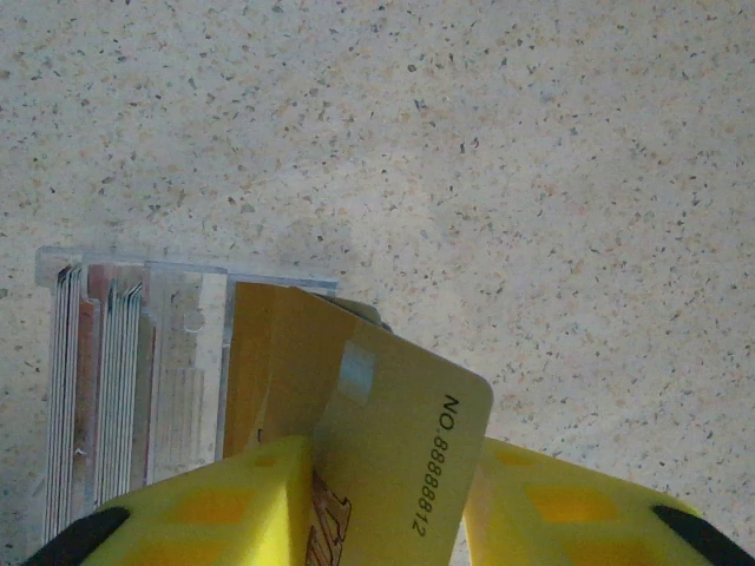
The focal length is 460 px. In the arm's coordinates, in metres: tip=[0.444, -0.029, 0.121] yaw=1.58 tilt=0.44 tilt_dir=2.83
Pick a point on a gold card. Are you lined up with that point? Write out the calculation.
Gold card: pixel (407, 442)
Going straight down, the gripper lands at: (386, 459)
Gap right in the image ≈ 0.002 m
Gap up in the image ≈ 0.009 m
Image right, in the arm's axes = (cos(yaw), sin(yaw)) = (cos(1.58), sin(1.58)) = (-0.009, 1.000)
Image up, in the arm's axes = (-sin(yaw), cos(yaw)) = (-1.000, -0.009)
Move = gap right × image right + gap up × image up = 0.002 × (-0.009, 1.000) + 0.009 × (-1.000, -0.009) = (-0.009, 0.002) m
Target = tip + move = (0.444, -0.029) + (-0.009, 0.002) = (0.435, -0.027) m
Distance to move = √((-0.009)² + 0.002²) = 0.009 m
Lined up (within 0.02 m)? 0.009 < 0.02, so yes
